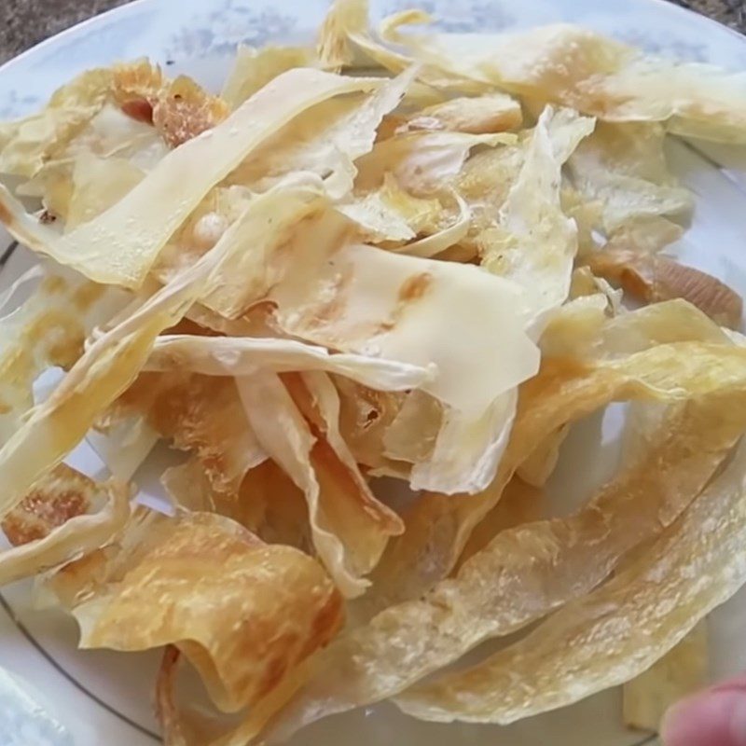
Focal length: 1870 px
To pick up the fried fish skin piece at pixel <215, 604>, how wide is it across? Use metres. Around 0.051 metres across.
